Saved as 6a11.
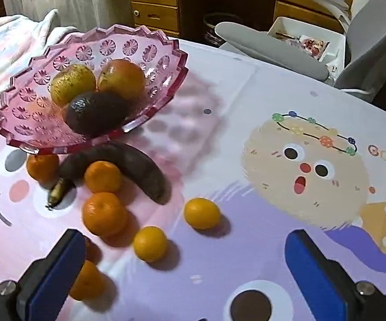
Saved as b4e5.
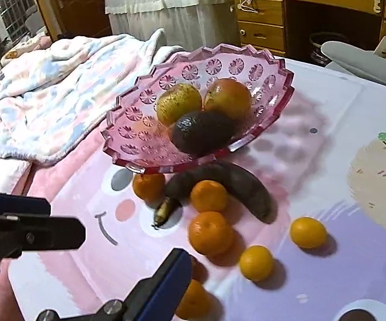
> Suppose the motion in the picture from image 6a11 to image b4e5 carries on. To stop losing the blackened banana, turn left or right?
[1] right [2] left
1
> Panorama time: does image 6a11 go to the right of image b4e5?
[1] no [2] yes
2
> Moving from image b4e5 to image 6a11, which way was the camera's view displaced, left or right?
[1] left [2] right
2
